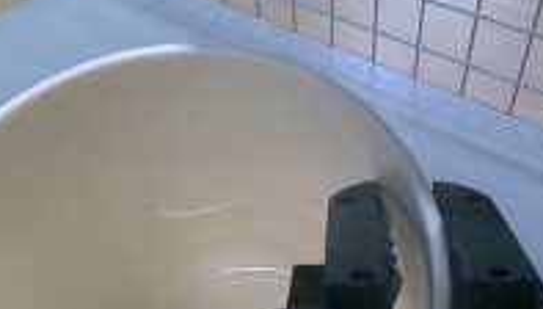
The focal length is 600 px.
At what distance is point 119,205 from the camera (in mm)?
171

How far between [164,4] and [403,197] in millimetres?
299

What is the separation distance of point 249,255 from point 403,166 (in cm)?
9.5

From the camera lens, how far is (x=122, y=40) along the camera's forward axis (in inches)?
13.69

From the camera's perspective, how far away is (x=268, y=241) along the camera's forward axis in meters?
0.185

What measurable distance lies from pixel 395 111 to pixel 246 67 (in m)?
0.157

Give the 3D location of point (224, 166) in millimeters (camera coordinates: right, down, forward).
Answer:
(-12, 4, 171)

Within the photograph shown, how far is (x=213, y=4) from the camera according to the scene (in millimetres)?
371

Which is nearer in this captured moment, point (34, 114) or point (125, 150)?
point (34, 114)

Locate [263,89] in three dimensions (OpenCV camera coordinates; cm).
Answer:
(-0.1, -1.5, 14.4)

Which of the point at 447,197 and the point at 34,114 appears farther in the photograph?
the point at 34,114

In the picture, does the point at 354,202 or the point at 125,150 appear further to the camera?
the point at 125,150

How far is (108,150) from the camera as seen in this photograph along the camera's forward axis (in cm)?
15.9

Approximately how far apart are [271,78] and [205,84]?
0.018 meters

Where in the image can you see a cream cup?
(139,282)

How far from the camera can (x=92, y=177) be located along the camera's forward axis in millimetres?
161

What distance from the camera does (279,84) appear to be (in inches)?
5.43

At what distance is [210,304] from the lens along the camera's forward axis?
18.6cm
